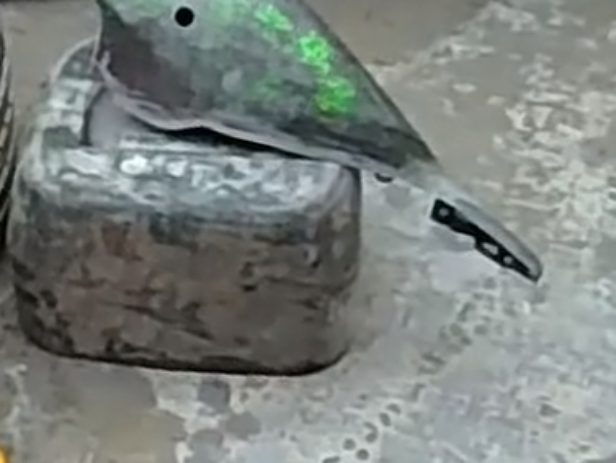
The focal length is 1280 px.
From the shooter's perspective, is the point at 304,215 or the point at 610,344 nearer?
the point at 304,215

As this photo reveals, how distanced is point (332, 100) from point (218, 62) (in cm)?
10.3

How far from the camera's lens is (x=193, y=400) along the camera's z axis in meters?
1.169

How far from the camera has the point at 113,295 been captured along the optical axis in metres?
1.129

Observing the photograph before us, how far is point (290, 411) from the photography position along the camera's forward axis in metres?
1.163

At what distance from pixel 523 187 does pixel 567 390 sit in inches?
11.26

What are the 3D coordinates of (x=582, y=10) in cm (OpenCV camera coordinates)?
(34.6, -28.0, 166.7)

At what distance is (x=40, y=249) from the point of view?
109.4 centimetres

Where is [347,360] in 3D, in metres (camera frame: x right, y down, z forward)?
(0.036, 0.122, 1.214)

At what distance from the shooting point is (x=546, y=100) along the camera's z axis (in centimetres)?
152.6

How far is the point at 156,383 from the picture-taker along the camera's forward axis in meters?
1.181

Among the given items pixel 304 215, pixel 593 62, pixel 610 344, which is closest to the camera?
pixel 304 215

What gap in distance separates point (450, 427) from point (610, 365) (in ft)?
0.576

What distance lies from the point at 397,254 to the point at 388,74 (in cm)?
31.6

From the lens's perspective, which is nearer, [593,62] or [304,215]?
[304,215]

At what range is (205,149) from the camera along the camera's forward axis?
1130 mm

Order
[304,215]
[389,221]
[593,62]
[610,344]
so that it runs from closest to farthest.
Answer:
[304,215], [610,344], [389,221], [593,62]

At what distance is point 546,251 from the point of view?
4.391 feet

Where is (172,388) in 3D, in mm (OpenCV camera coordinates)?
(-126, 145, 1180)

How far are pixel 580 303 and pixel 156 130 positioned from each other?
45.8cm

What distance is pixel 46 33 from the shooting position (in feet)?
5.188

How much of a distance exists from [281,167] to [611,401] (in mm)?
377

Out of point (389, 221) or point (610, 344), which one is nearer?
point (610, 344)
